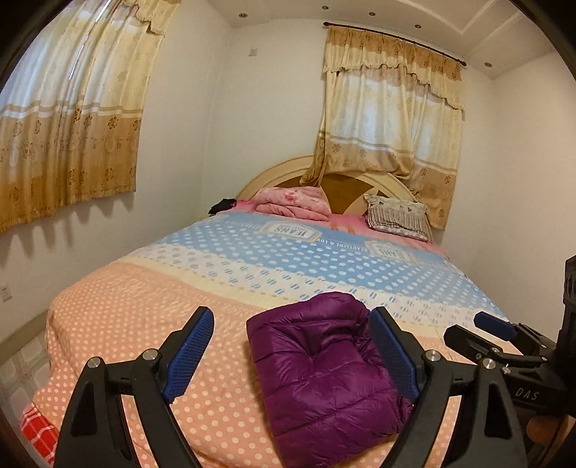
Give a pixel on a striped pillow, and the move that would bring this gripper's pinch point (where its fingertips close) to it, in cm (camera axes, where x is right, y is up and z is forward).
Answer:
(398,216), offset (89.1, 28.8, 153.6)

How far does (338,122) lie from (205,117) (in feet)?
4.235

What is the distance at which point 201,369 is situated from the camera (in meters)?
0.342

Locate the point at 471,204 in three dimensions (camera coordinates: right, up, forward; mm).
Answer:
(1797, 424, 1629)

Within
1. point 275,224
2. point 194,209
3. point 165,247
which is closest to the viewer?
point 165,247

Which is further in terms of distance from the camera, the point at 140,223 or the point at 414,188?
the point at 414,188

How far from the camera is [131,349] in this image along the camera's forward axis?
32.5 centimetres

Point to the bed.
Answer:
(180, 324)

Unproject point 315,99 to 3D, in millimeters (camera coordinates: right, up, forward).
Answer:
(230, 1362, 1699)

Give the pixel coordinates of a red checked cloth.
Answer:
[36,428]

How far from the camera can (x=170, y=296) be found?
0.521 meters

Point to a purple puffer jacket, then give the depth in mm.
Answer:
(324,371), 310 mm

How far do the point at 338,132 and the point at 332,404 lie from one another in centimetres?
196.2

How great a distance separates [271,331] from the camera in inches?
14.40

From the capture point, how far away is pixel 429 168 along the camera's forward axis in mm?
1691

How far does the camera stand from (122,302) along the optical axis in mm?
438

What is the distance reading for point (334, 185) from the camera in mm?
1887

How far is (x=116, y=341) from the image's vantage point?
0.324 metres

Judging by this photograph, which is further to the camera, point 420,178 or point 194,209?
point 194,209

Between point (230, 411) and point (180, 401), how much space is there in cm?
8.5

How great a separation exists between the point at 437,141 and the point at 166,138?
2.402 m

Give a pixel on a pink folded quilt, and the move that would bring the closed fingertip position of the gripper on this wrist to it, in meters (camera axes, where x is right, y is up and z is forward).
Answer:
(292,203), offset (0.012, 0.340, 1.415)
